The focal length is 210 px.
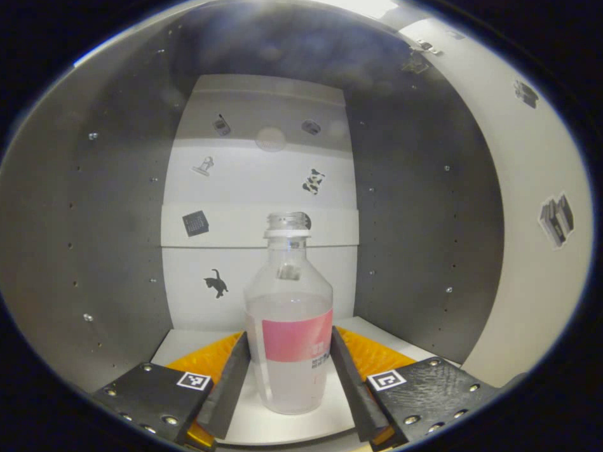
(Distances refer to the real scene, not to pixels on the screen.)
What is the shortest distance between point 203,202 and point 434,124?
0.391m

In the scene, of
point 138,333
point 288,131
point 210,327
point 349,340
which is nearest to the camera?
point 349,340

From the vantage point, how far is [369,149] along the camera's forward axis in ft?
1.185

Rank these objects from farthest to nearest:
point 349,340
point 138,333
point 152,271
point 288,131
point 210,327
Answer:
point 288,131 → point 210,327 → point 152,271 → point 138,333 → point 349,340

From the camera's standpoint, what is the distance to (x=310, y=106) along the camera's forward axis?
1.342 feet

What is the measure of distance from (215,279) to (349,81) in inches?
23.76

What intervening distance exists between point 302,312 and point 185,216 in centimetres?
29.3

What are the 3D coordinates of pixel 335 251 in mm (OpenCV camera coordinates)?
(67, 55, 385)

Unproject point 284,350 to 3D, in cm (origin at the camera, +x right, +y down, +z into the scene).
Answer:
(-0.9, 8.3, 9.8)

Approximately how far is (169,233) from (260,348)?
28.7 cm

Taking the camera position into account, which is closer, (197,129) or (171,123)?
(171,123)

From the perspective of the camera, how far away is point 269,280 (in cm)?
11.2

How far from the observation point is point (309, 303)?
0.106m

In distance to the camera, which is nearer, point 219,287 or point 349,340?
point 349,340

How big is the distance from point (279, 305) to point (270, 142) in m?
0.359

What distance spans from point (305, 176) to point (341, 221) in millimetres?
123

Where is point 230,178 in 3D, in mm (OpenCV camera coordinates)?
(-125, -97, 338)

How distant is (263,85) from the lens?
1.249 feet

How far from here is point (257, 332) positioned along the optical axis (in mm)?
103

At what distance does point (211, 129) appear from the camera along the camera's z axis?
1.095ft

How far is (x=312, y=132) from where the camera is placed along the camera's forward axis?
40.0 centimetres

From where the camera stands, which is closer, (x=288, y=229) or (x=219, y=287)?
(x=288, y=229)

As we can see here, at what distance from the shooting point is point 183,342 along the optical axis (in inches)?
9.36
